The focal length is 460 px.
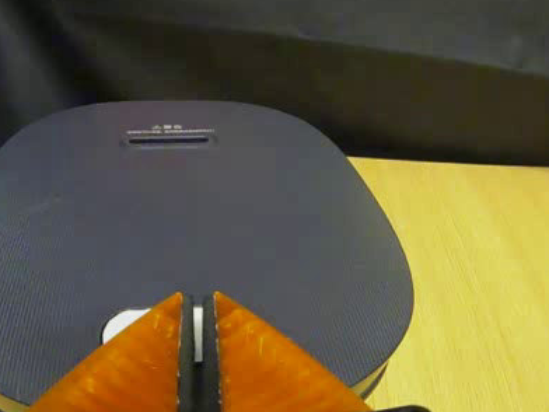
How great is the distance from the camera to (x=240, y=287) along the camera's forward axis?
16.0cm

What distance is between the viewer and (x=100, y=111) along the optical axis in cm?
24.6

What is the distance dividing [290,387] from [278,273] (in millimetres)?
69

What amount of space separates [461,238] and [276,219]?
0.358 metres

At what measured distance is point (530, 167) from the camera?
2.026 ft

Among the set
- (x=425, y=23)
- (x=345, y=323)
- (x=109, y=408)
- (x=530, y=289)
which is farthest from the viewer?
(x=425, y=23)

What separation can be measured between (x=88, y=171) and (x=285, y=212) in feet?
0.315

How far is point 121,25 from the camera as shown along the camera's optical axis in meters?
0.501

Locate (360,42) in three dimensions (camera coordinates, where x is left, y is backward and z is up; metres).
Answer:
(-0.108, -0.490, 0.214)

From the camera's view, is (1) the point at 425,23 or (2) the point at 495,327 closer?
(2) the point at 495,327

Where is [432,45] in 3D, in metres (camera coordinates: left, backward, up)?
(-0.197, -0.481, 0.207)

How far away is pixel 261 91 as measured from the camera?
0.559 m

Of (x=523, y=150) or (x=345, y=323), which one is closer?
(x=345, y=323)

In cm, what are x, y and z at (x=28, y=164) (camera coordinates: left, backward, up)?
(12.3, -19.9, 1.9)

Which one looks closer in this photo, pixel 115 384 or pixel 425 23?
pixel 115 384

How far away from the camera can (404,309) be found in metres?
0.159

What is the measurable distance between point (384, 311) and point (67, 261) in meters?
0.119

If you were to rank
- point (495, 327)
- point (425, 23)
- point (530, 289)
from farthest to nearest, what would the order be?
point (425, 23)
point (530, 289)
point (495, 327)

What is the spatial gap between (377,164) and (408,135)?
0.208 feet

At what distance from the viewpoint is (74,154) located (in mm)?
211

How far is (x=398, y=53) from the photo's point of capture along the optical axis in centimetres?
49.3

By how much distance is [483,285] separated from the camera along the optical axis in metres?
0.413

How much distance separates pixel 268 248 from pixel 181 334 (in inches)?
2.43
